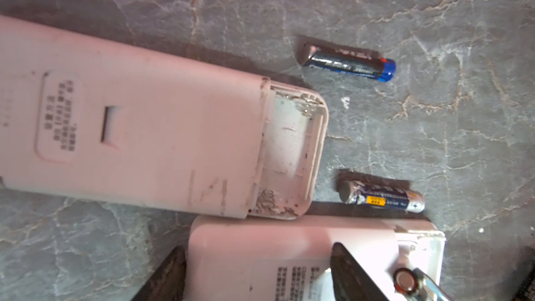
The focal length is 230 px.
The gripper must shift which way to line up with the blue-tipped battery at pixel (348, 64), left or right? Right
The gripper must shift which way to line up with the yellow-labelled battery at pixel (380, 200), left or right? Right
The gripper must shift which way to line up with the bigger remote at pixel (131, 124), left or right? Left
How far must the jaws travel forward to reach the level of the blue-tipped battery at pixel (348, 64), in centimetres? 3.7cm
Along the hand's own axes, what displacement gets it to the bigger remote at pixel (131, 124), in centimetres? Left: 4.3cm / up: 5.4cm / forward: 1.0cm
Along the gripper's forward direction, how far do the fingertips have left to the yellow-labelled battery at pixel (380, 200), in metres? 0.019m
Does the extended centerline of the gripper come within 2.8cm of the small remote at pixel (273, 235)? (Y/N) Y
